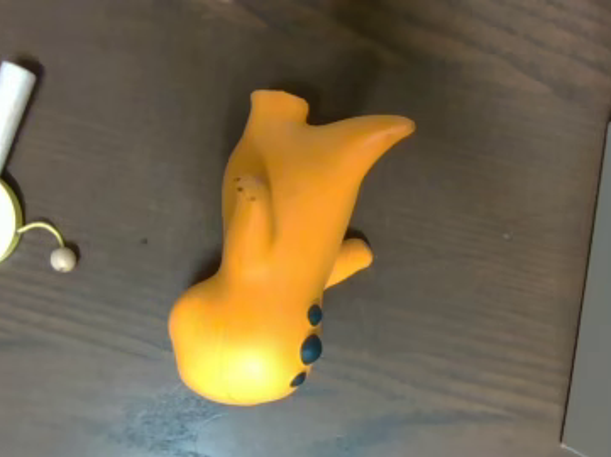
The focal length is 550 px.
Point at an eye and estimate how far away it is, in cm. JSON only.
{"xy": [312, 346], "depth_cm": 23.6}
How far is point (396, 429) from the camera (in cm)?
30.3
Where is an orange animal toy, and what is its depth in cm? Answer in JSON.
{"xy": [244, 329], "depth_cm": 22.8}
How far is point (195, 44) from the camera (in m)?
0.28
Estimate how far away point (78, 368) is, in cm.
28.0
